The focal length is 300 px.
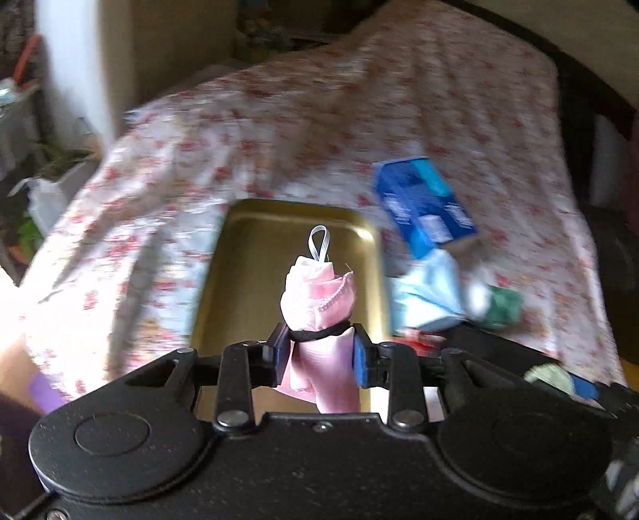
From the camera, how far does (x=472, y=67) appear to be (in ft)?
2.341

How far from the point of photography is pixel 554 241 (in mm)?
474

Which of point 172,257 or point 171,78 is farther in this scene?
point 171,78

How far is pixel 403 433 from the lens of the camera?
5.6 cm

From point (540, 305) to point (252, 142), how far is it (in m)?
0.506

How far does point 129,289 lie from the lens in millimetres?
290

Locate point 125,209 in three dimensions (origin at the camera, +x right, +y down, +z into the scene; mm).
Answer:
(-285, -75, 358)

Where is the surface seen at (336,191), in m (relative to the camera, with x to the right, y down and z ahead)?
(0.021, -0.106, 0.448)

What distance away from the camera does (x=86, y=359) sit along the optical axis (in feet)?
0.796

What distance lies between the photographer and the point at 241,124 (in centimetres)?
39.8

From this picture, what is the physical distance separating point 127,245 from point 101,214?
0.074 meters

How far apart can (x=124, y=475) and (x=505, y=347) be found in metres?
0.362

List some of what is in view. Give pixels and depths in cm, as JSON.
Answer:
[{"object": "gold tray", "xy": [260, 224], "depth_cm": 39.5}, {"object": "rolled pink cloth", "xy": [320, 296], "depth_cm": 14.1}, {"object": "blue box", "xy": [423, 204], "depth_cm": 37.7}]

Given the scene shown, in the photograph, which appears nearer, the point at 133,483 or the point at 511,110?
the point at 133,483

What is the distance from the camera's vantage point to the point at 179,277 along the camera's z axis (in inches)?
13.03

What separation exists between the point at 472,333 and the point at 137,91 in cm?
64.8

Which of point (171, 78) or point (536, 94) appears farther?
point (536, 94)

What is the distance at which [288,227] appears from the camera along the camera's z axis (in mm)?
399
